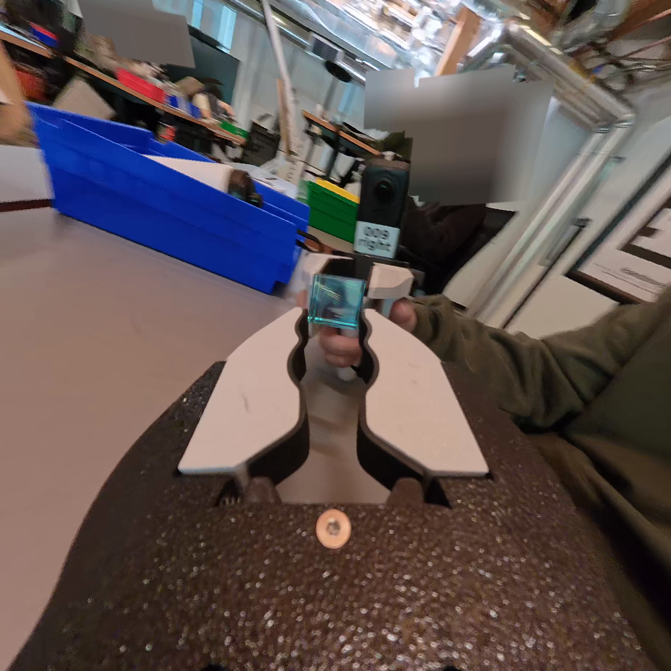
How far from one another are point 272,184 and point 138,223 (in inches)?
42.35

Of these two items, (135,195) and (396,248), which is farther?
(135,195)

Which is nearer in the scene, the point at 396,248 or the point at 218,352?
the point at 218,352

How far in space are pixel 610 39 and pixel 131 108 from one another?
4.39 m

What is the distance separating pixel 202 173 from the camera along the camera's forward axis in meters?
0.32

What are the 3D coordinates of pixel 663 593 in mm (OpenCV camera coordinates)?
(246, 194, 211)

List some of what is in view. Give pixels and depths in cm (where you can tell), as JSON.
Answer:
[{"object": "grey table", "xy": [109, 326], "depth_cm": 22.4}, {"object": "clear teal-tinted cube", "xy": [336, 304]}]

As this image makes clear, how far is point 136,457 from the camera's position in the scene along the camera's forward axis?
0.211ft

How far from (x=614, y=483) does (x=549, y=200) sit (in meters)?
4.13

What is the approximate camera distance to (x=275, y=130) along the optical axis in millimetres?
3922

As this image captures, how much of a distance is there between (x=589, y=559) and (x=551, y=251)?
3.671 ft

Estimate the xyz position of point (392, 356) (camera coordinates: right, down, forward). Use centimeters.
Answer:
(1.9, 0.7, 9.5)

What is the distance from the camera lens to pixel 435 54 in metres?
3.79

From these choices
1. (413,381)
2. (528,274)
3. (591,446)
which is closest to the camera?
(413,381)

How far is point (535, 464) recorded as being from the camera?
0.207 ft

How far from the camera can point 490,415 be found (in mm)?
75

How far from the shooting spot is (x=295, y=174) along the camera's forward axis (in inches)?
168.35

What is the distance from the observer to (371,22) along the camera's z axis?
13.516 feet
